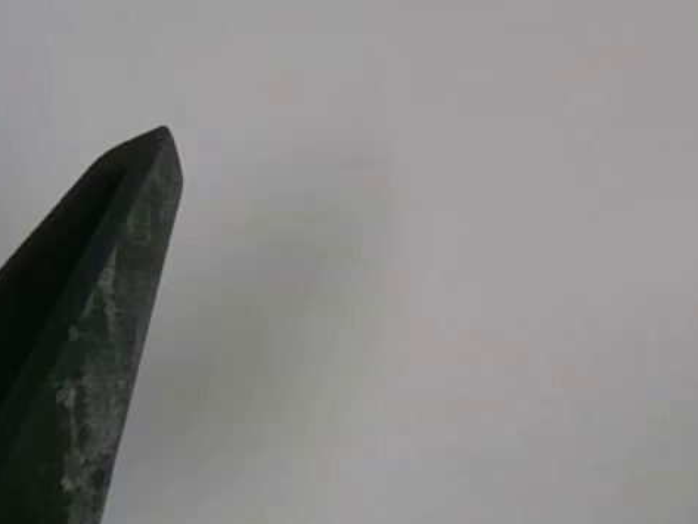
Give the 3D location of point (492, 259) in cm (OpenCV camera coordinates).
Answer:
(4.4, -0.1, 28.6)

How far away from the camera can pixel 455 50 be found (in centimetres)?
30.0

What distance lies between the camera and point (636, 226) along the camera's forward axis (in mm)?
284

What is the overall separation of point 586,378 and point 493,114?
3.39 inches

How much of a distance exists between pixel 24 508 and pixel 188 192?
0.22m

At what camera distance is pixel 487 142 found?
293mm

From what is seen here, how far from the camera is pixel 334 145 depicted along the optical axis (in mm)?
298

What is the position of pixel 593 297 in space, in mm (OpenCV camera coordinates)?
(74, 10, 281)

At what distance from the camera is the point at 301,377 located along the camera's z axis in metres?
0.29

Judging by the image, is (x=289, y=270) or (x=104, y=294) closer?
(x=104, y=294)

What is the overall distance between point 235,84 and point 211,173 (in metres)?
0.03

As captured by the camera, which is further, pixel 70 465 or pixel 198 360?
pixel 198 360

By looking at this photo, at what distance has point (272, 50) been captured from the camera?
1.003 feet

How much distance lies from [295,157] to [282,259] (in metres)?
0.03

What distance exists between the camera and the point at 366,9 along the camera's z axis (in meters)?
0.30

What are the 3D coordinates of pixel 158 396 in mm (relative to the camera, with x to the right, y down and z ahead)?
(-54, 39, 289)

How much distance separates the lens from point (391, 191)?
0.29m

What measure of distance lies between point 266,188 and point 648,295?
12.1 centimetres

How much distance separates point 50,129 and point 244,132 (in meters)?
0.06

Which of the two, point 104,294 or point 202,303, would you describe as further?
point 202,303

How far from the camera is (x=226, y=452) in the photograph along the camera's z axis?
0.933 feet
